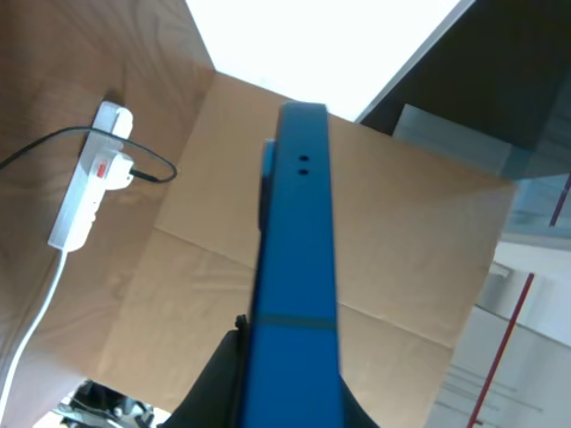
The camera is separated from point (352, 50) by 62.1 centimeters.
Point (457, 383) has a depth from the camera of 292.2 centimeters.
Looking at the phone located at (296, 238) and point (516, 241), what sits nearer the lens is the phone located at (296, 238).
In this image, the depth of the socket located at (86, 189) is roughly 48.9 centimeters.
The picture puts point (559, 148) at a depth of 210.0 centimeters.
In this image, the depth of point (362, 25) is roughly 55.0 centimeters.
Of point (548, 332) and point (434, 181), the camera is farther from point (548, 332).
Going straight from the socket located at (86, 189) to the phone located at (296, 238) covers 49.1 centimeters.
